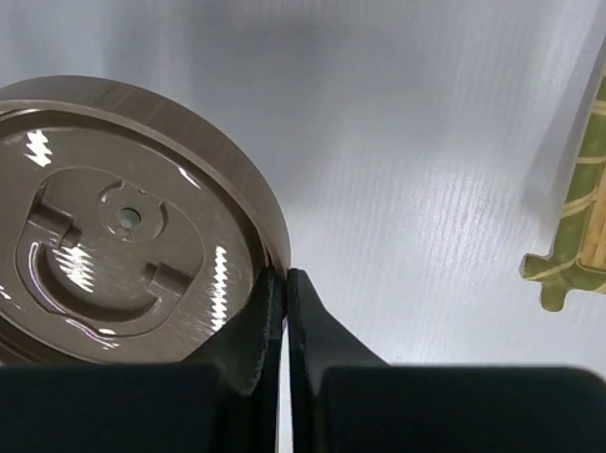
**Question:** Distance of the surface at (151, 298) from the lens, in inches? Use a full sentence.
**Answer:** From the viewpoint of this photo, the surface at (151, 298) is 6.3 in away.

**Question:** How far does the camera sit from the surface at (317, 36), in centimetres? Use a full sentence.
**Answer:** From where the picture was taken, the surface at (317, 36) is about 18.9 cm away.

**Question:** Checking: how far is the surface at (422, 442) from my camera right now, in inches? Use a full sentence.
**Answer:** From the lens, the surface at (422, 442) is about 1.3 in away.

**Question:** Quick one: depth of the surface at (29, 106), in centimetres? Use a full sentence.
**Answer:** The camera sees the surface at (29, 106) at a depth of 11.4 cm.

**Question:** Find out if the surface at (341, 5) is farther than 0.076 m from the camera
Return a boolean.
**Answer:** True

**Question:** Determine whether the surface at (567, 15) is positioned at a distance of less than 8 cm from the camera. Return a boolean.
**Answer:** False

